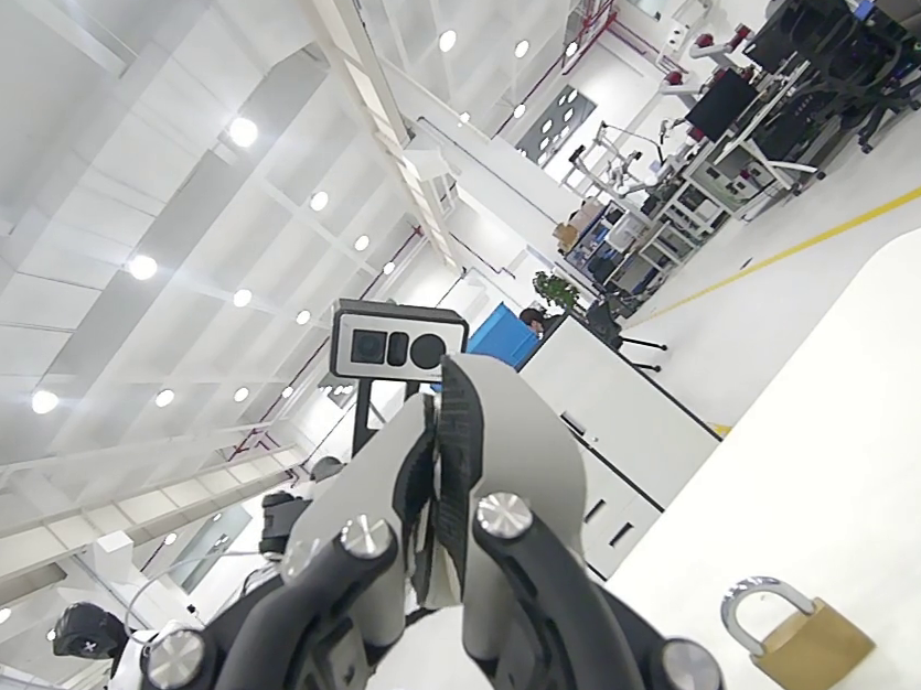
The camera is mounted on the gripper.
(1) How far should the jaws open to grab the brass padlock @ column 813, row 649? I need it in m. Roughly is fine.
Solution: 0.04 m
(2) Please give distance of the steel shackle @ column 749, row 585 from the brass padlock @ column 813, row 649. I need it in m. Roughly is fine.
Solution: 0.04 m
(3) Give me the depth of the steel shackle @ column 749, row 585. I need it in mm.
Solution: 243 mm
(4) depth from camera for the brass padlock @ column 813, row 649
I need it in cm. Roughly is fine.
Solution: 23 cm
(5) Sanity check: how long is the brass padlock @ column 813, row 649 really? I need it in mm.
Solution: 63 mm
